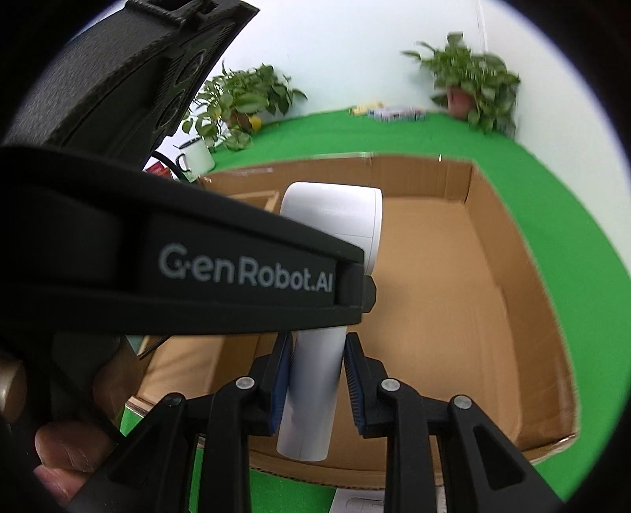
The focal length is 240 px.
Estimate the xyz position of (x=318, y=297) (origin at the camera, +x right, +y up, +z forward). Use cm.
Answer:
(0.0, -0.7, 7.5)

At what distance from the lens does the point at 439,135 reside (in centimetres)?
57.1

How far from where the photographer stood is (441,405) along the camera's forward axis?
7.0cm

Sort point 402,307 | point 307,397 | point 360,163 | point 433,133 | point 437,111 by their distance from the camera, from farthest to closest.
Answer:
point 437,111, point 433,133, point 360,163, point 402,307, point 307,397

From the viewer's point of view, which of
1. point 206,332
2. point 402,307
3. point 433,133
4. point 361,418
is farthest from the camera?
point 433,133

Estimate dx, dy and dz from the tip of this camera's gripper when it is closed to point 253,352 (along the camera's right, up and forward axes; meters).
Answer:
(-0.063, -0.038, 0.089)

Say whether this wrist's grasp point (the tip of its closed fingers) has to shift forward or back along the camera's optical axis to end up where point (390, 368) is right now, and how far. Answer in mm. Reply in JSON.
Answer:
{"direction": "forward", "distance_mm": 59}

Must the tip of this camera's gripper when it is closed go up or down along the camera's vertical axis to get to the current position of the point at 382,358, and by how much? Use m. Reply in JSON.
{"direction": "down", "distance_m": 0.036}

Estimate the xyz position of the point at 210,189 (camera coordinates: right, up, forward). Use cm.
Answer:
(-19.3, 15.2, 38.8)

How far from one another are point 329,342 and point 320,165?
11.51 inches

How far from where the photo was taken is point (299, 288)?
6.8 centimetres

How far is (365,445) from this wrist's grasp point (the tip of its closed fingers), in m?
0.10

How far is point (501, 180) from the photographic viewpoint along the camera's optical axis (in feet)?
1.23

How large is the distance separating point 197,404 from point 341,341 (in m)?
0.07

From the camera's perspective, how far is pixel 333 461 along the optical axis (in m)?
0.14

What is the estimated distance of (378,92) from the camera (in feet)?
2.69

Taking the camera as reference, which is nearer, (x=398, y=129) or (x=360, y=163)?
(x=360, y=163)

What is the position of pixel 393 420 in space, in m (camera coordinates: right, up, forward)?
(0.024, -0.046, 0.064)

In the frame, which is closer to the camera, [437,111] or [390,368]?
[390,368]

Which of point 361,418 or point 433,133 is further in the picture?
point 433,133

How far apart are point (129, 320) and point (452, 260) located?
0.948 ft

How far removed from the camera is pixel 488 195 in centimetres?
22.9

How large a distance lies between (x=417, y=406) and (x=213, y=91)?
44.78 inches

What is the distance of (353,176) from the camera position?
13.03 inches

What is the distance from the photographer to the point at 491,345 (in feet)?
0.58

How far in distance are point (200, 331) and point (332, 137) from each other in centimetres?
71.8

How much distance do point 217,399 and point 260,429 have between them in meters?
0.02
